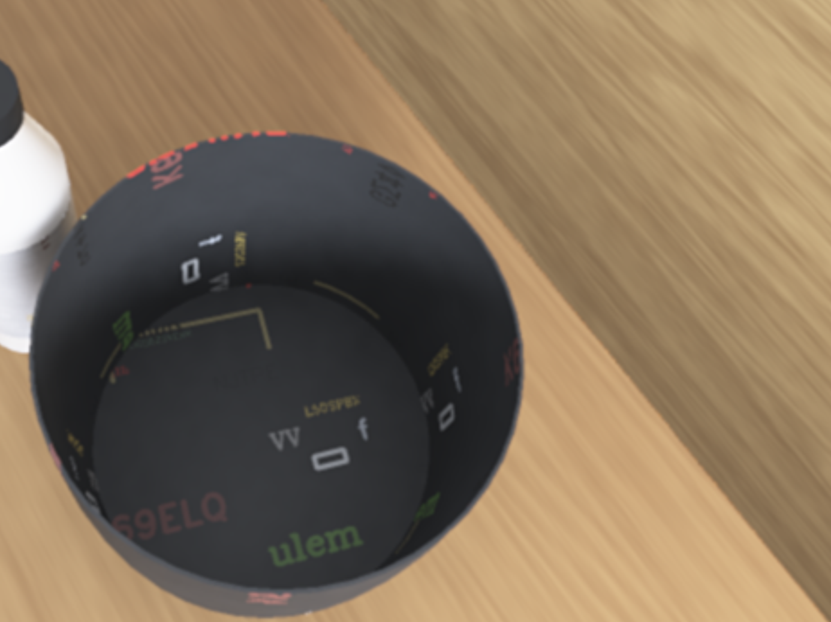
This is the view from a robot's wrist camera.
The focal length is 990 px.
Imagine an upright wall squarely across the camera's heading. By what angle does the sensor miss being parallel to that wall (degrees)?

~63°

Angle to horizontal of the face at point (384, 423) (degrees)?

~0°

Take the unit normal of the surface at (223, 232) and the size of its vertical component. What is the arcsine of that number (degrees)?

~6°

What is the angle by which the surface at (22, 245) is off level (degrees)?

~90°

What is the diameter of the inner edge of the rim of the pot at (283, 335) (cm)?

~15.7cm

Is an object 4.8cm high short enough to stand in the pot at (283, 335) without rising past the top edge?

yep

